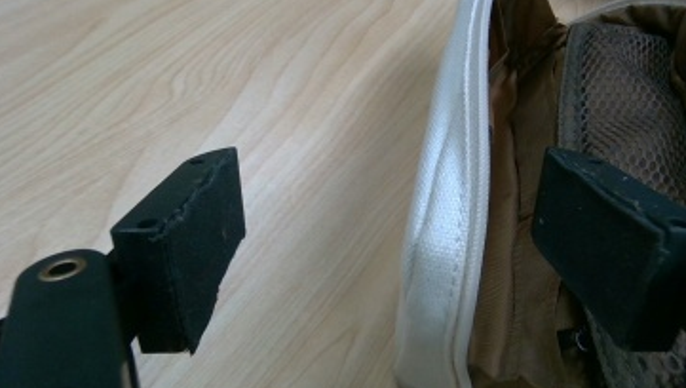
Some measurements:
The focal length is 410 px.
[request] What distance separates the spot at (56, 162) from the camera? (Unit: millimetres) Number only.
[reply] 200
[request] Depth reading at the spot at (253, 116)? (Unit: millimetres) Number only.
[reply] 228
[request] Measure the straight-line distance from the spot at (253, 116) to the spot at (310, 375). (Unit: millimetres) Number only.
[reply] 136
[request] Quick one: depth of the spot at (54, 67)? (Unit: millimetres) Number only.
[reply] 231
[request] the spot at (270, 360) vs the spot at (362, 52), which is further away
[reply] spot at (362, 52)
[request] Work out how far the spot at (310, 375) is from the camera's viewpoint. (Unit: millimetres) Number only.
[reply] 161
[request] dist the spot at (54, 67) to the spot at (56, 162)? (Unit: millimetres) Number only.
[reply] 67
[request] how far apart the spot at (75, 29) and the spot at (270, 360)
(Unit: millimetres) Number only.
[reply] 227
